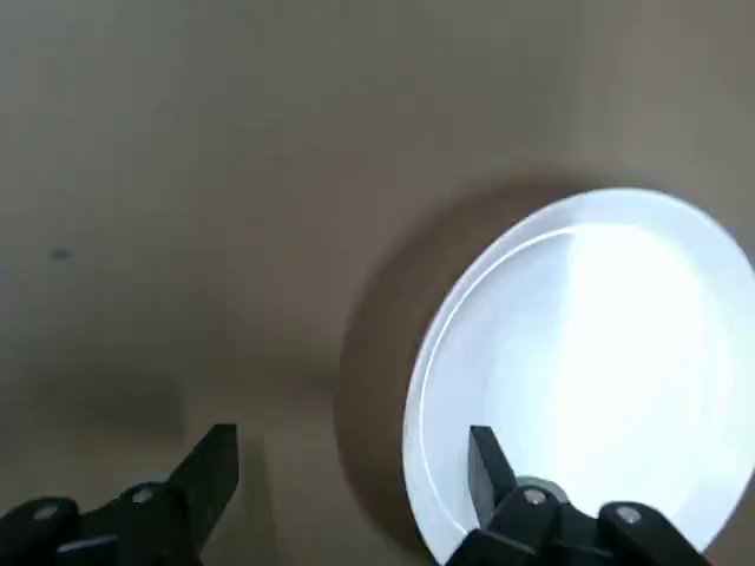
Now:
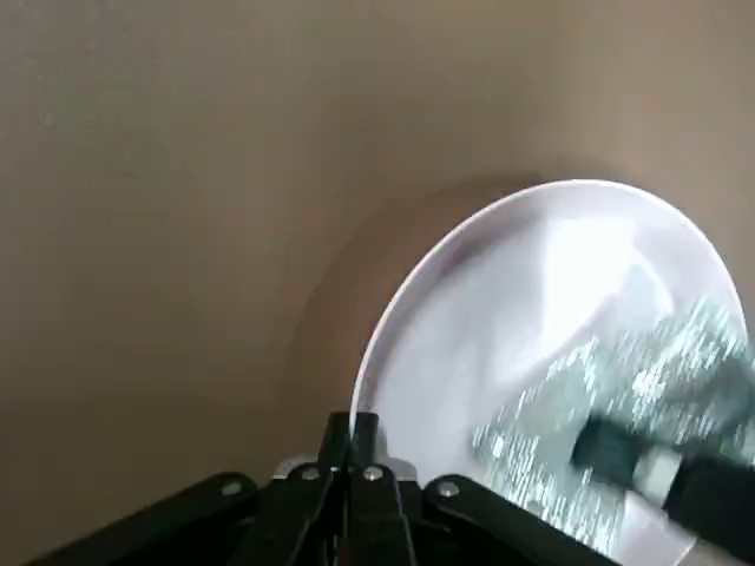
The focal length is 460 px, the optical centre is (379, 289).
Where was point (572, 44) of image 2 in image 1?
[636, 107]
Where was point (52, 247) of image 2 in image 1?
[207, 281]
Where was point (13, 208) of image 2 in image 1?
[180, 249]
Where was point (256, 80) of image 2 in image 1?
[374, 142]
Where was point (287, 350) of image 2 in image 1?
[386, 370]
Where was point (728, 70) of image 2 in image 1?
out of view
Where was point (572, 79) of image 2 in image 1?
[635, 138]
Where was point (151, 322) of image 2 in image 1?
[280, 344]
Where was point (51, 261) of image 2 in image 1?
[206, 292]
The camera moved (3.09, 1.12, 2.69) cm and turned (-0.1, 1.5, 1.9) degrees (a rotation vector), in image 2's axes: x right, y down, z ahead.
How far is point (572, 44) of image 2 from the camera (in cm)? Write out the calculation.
Same point in image 1: (636, 107)
Lens distortion: small
Without the rotation = (636, 107) rotated by (0.1, -1.5, -1.9) degrees = (615, 100)
Disparity in y = 100 - 44 = 56 px
Pixels from centre = 100 - 289 = -189 px
Depth = (focal length × move down - pixels from centre × move ahead) / disparity = (460 × 1.12 - (-189) × 2.69) / 56 = (515.2 - (-508.41)) / 56 = 1023.61 / 56 = 18.3 cm
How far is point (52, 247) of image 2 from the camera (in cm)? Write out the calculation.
Same point in image 1: (207, 281)
Lens distortion: small
Without the rotation = (207, 281) rotated by (0.1, -1.5, -1.9) degrees = (193, 286)
Disparity in x = 193 - 52 = 141 px
Pixels from centre = 193 - 379 = -186 px
Depth = (focal length × move right - pixels from centre × move ahead) / disparity = (460 × 3.09 - (-186) × 2.69) / 141 = (1421.4 - (-500.34)) / 141 = 1921.74 / 141 = 13.6 cm
